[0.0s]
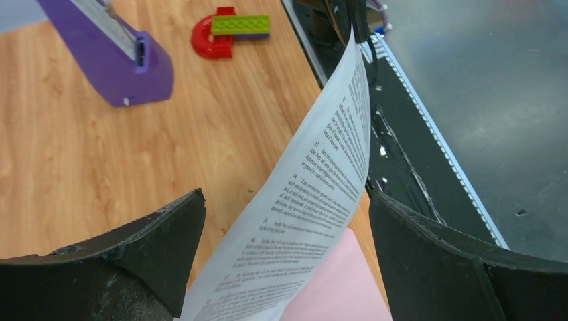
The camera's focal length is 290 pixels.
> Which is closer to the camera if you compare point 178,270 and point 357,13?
point 178,270
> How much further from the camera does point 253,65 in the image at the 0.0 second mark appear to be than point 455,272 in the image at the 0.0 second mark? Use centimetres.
41.8 centimeters
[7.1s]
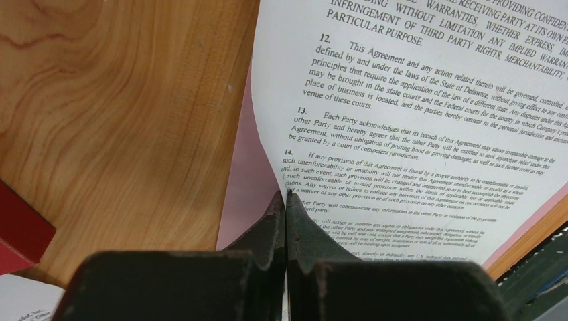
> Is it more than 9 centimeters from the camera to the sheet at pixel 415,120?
yes
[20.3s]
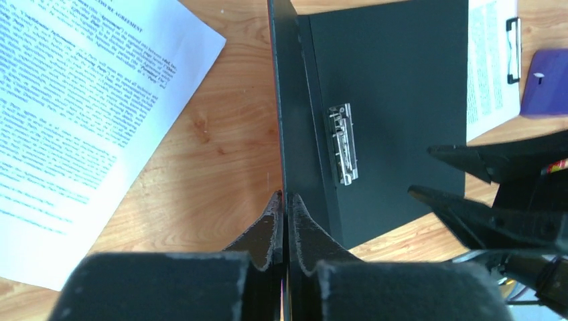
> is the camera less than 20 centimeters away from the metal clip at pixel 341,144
no
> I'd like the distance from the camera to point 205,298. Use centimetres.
3.1 centimeters
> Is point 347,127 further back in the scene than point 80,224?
yes
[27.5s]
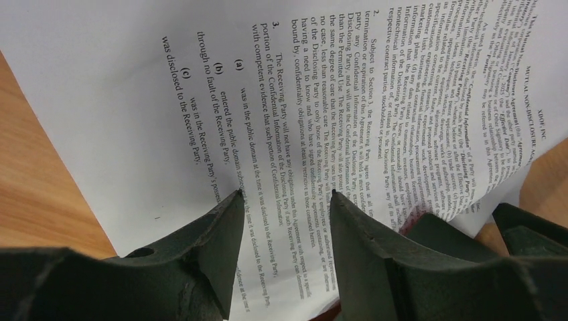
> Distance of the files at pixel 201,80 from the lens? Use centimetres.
12.1 centimeters
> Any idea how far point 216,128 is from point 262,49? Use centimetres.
4.0 centimeters
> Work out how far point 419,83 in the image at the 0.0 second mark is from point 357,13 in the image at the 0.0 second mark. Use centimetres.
36.3 centimeters
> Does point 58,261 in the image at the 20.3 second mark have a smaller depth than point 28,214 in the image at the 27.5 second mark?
no
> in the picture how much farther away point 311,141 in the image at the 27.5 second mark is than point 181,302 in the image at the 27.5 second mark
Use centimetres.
9.1 centimeters
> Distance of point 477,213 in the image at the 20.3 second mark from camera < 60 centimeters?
yes
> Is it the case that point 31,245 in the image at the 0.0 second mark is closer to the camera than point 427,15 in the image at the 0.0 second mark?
yes
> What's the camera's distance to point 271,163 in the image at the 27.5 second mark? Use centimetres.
14.9 centimeters
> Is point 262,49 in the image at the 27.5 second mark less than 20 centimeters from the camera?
yes
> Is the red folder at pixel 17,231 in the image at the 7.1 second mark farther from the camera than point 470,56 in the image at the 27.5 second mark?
no
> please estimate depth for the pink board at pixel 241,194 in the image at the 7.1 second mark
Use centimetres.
15.3 centimeters
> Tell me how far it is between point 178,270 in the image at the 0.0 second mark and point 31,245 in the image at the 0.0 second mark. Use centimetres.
44.5 centimeters
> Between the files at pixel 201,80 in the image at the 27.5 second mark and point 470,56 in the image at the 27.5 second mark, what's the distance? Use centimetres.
14.5 centimeters
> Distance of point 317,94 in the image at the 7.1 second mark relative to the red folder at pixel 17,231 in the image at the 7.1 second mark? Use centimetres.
14.3 centimeters
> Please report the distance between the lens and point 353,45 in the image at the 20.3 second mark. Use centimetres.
33.3 centimeters
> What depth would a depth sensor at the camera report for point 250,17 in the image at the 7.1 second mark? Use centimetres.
10.8 centimeters
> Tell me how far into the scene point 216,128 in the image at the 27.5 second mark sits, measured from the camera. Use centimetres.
13.2 centimeters
